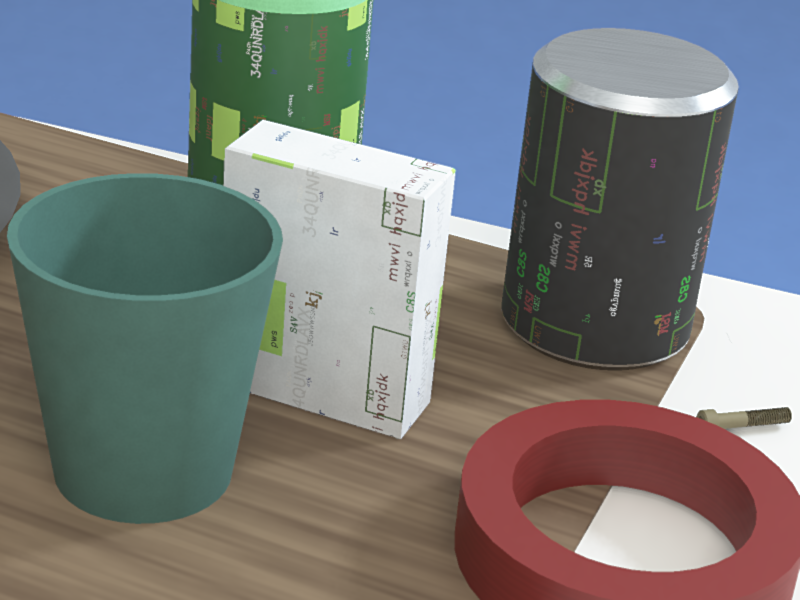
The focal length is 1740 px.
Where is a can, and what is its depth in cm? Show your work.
Location: (616, 196)
Opposite edges: (586, 367), (642, 31)
Apparent span = sqrt((642 - 586)**2 + (367 - 31)**2) = 341 px
Actual span ~ 12.6 cm
Distance = focal length * actual span / apparent span = 1740 * 12.6 / 341 = 64.3 cm
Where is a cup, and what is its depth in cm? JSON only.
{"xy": [143, 358], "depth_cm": 50.3}
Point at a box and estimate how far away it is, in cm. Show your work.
Location: (348, 273)
Opposite edges: (312, 412), (342, 140)
Apparent span = sqrt((342 - 312)**2 + (412 - 140)**2) = 274 px
Actual span ~ 9.6 cm
Distance = focal length * actual span / apparent span = 1740 * 9.6 / 274 = 61.0 cm
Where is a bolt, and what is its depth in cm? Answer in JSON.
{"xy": [746, 417], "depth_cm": 61.9}
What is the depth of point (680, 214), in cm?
61.7
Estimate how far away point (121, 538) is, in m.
0.537
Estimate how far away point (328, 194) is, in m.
0.564
